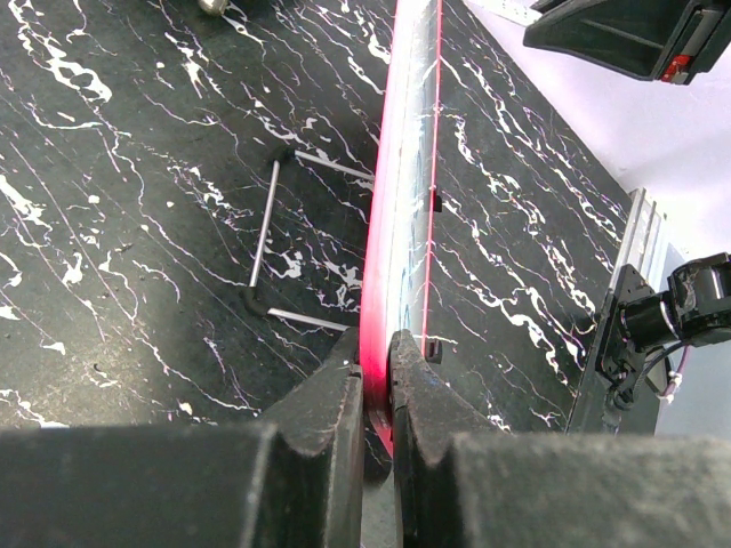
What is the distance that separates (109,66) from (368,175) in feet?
0.752

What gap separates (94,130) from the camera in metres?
0.353

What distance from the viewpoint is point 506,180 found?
59.6 cm

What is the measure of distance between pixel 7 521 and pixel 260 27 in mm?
514

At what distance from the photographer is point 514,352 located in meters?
0.497

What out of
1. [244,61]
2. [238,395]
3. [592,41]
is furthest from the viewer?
[244,61]

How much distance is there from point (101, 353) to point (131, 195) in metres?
0.113

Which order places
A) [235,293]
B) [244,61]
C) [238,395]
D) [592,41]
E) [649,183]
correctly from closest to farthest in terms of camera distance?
1. [592,41]
2. [238,395]
3. [235,293]
4. [244,61]
5. [649,183]

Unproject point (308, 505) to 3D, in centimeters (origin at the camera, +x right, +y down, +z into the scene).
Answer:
(-0.6, 2.4, 5.0)

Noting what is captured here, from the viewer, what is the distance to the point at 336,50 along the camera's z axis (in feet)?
1.703

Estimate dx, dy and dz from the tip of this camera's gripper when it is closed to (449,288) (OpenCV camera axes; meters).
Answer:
(0.079, -0.005, 0.331)

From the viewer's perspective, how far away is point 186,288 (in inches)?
13.65

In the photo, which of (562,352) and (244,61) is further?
(562,352)

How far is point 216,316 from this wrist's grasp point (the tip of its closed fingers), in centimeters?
22.9

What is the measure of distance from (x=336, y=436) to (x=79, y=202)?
1.073 feet

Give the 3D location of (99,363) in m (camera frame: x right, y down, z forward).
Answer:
(-0.161, 0.054, 0.303)

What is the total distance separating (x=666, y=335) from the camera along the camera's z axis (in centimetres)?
56.9

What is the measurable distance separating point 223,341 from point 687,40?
335 millimetres

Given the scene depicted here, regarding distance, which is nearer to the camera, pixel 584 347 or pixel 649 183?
pixel 584 347

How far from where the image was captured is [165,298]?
13.26 inches

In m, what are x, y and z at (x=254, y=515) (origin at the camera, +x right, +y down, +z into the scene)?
(-0.007, 0.016, 0.032)

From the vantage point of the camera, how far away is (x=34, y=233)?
31.0 centimetres

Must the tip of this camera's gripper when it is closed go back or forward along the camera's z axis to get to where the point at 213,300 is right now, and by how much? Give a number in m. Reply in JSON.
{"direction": "forward", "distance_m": 0.204}

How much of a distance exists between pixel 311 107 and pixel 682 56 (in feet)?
1.011

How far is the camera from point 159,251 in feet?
1.137

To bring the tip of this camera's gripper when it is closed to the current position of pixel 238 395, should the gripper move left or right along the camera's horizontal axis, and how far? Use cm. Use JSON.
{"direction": "left", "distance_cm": 9.0}

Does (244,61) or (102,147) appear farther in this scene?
(244,61)
